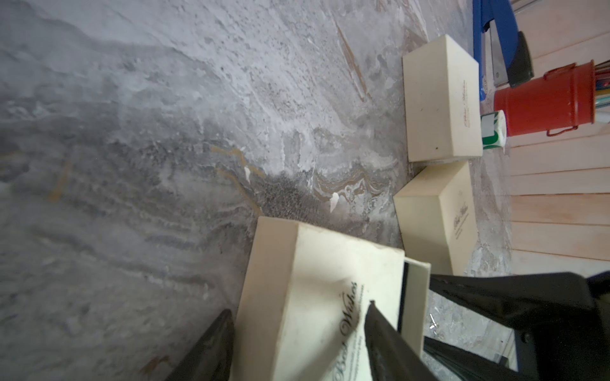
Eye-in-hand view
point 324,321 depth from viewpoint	8.6 cm.
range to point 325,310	8.6 cm.
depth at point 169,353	8.3 cm.
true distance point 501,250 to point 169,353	58.6 cm.
